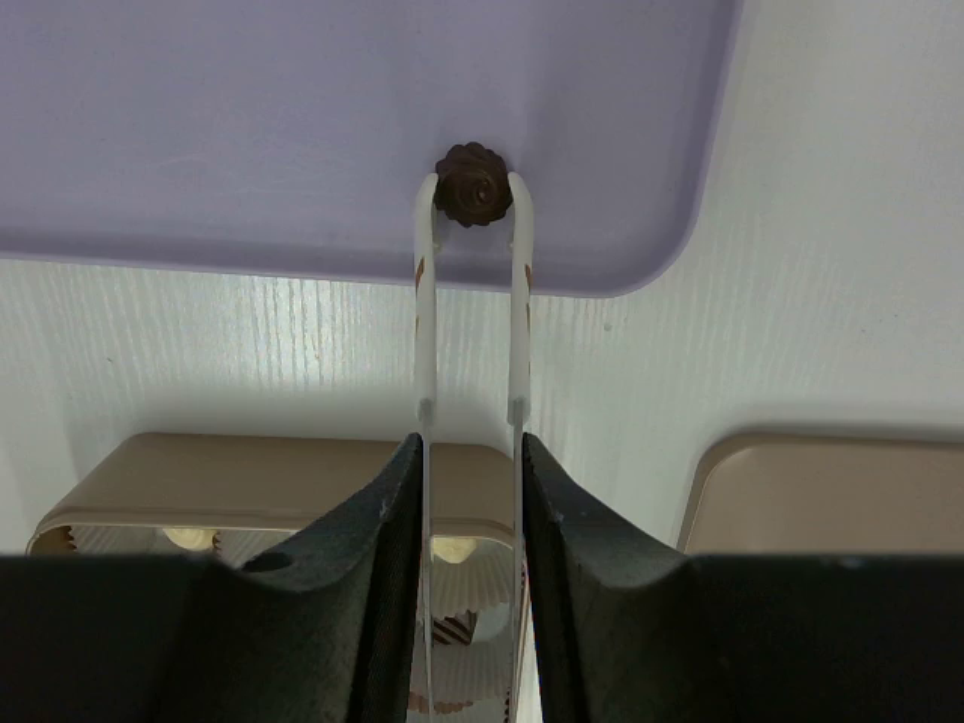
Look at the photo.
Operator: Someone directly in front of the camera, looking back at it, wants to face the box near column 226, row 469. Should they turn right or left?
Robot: Right.
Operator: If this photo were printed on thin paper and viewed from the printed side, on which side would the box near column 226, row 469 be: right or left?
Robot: Left.
